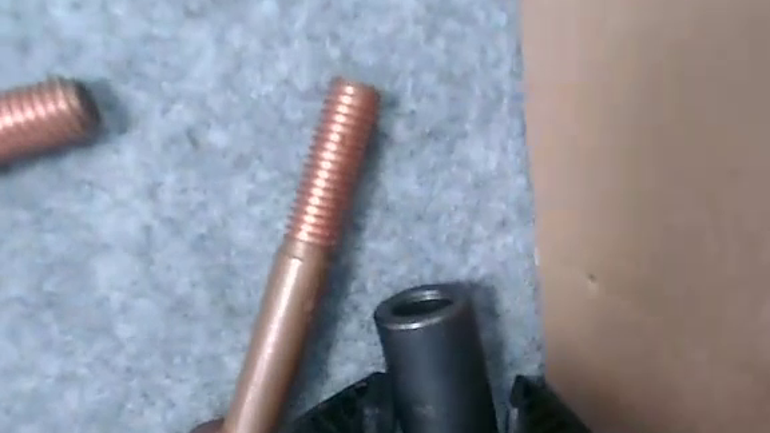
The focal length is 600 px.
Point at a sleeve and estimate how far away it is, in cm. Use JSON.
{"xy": [431, 356], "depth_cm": 9.7}
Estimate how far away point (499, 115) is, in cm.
9.9
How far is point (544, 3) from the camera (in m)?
0.085
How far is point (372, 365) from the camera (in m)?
0.110
